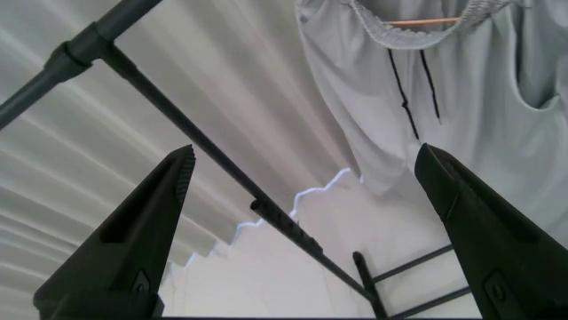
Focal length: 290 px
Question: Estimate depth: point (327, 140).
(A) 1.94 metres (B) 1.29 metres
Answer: B

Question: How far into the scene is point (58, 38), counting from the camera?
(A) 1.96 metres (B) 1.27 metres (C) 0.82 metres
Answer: C

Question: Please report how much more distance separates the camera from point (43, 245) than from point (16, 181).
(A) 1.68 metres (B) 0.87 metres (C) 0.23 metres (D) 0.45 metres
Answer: C

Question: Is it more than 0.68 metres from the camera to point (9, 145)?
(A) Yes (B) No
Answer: A

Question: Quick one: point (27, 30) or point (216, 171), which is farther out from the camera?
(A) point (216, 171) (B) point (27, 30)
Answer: A

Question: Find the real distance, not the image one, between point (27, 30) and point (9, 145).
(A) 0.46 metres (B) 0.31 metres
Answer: A

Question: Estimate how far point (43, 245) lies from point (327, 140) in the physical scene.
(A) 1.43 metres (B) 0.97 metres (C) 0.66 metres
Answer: A

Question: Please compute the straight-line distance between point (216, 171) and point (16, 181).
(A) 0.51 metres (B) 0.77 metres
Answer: B

